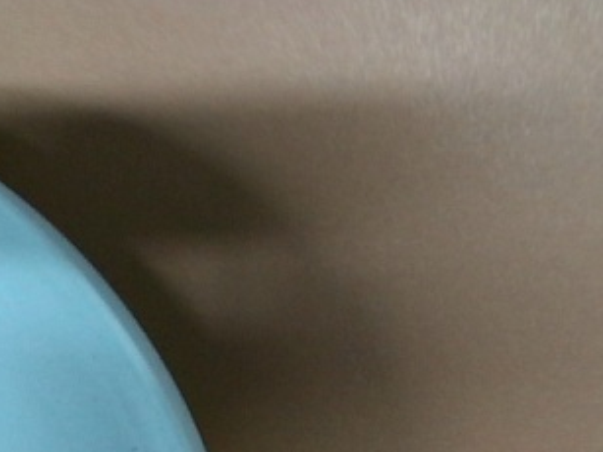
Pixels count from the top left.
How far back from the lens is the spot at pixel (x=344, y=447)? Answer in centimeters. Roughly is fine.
17
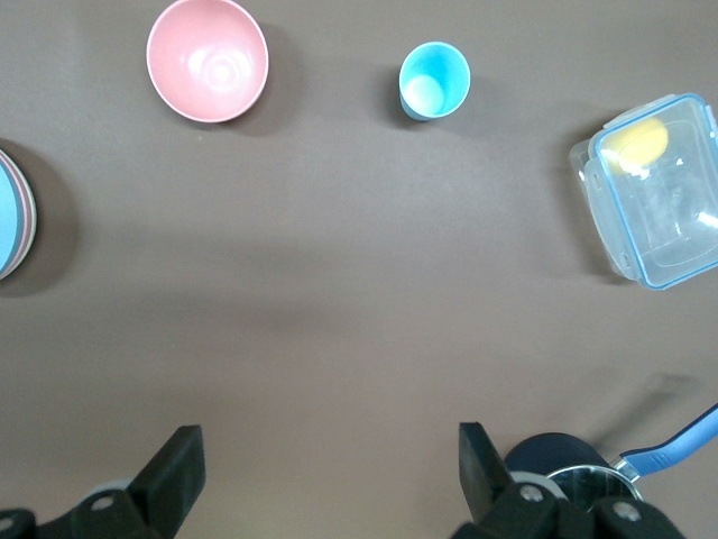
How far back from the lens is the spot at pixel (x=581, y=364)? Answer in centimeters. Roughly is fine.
60
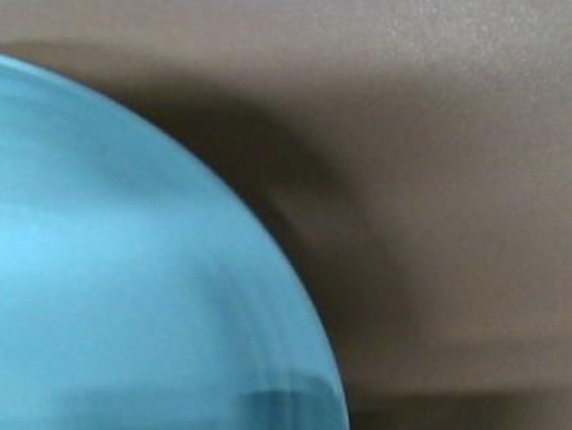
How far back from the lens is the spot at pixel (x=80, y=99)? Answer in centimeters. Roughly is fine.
15
